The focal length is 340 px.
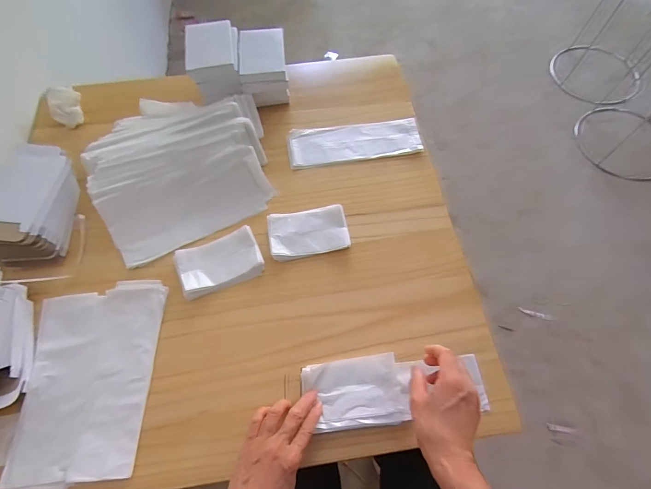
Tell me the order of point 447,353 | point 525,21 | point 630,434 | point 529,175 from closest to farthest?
point 447,353, point 630,434, point 529,175, point 525,21

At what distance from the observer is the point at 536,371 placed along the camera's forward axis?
92.4 centimetres

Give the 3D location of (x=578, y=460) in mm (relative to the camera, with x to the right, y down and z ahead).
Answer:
(612, 521, 824)

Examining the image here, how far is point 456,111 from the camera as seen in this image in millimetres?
1269

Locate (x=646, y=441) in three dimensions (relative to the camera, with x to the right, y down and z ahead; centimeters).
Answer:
(74.8, 45.8, 79.5)

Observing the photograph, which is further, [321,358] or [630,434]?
[630,434]

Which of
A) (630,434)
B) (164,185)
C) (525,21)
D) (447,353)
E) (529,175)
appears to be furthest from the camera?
(525,21)

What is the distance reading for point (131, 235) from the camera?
1.822 ft

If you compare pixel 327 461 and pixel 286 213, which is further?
pixel 286 213

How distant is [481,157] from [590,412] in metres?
0.843

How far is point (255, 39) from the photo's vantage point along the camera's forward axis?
2.121 ft

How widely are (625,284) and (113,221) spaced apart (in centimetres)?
123.2

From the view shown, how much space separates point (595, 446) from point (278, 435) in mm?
862

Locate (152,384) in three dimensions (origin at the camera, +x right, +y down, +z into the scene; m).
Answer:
(-0.242, 0.196, 0.478)

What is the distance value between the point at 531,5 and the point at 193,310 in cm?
190.4

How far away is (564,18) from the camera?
145.6 cm

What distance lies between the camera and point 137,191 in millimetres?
558

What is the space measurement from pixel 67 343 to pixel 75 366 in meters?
0.039

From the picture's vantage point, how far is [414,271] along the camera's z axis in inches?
20.68

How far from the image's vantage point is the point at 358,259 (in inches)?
21.69

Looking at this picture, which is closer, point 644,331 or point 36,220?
point 36,220

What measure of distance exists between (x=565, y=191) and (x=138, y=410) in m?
1.308

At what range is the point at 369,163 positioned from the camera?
0.629m
